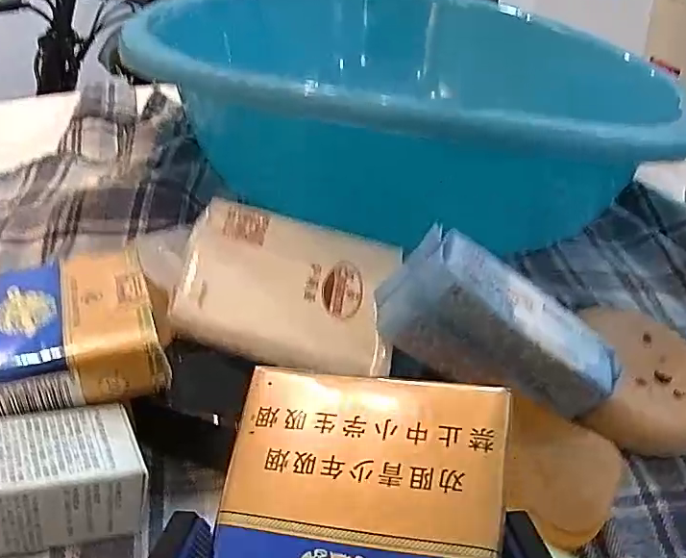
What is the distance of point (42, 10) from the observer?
0.548 meters

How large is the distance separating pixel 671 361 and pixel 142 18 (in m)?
0.328

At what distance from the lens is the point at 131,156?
33.9 centimetres

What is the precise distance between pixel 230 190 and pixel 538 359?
0.207 m

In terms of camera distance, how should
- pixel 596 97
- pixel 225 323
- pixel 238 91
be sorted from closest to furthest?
pixel 225 323 < pixel 238 91 < pixel 596 97

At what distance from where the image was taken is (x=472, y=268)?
0.179m

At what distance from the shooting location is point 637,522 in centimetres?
17.7

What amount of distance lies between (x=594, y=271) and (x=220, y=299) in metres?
0.211

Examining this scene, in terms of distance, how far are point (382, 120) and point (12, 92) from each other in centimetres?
129.9

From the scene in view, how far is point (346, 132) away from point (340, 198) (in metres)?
0.041

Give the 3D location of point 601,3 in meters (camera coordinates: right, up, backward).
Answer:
(0.703, 0.792, -1.409)

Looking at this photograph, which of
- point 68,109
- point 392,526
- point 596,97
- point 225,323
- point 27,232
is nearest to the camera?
point 392,526

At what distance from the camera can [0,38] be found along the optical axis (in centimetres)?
106.5

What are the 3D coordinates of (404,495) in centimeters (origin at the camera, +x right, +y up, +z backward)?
(1.1, -3.8, -9.8)

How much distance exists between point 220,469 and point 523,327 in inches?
4.13

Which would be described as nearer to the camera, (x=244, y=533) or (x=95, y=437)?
(x=244, y=533)

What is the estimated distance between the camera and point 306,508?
0.099 m

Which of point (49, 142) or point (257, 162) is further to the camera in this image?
point (49, 142)

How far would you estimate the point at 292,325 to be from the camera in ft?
0.645

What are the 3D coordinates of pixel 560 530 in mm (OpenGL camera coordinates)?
(66, -74, -158)

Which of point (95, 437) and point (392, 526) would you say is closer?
point (392, 526)

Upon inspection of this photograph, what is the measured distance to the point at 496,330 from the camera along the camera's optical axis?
173 millimetres

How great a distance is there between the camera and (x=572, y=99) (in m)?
0.402
